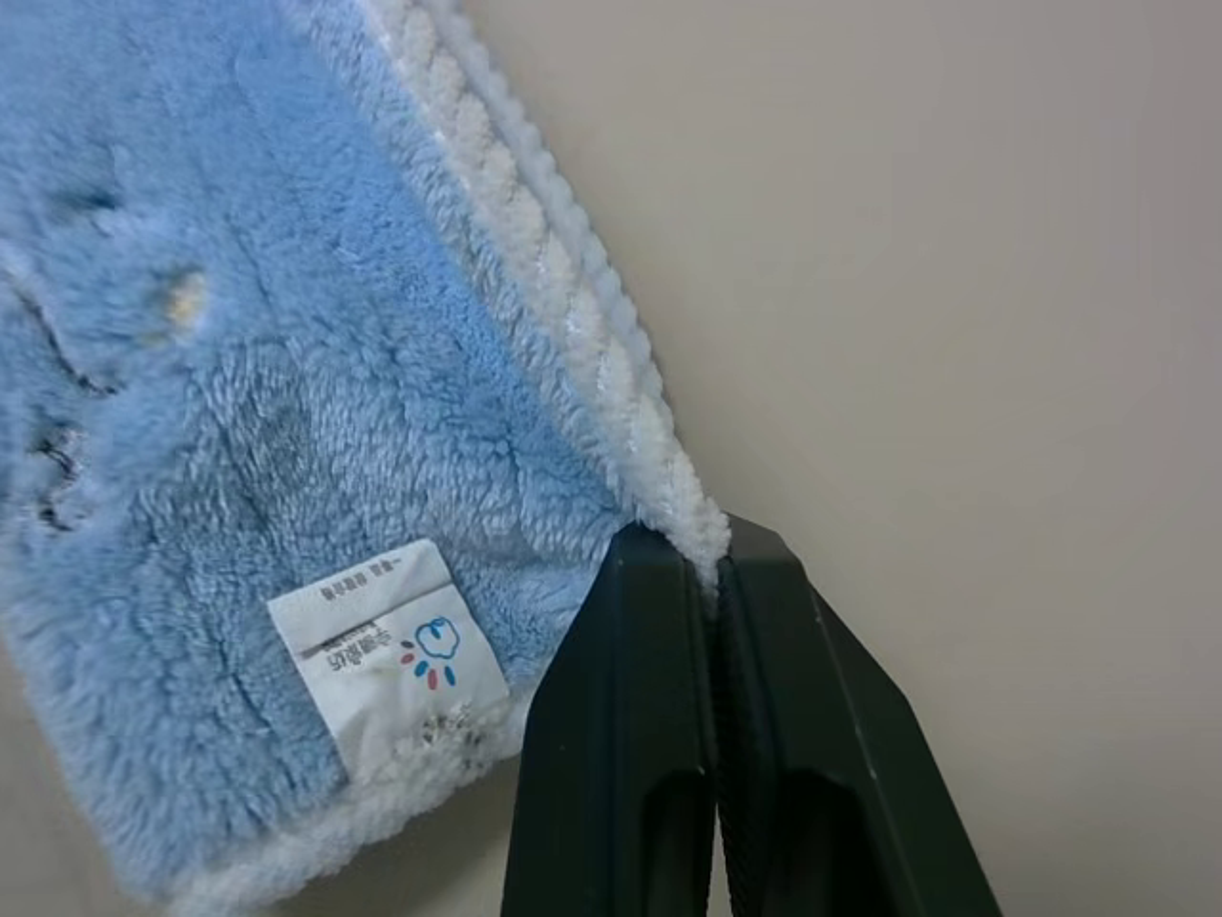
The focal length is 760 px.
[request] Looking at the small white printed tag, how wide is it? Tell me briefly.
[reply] Looks like 2.1 cm.
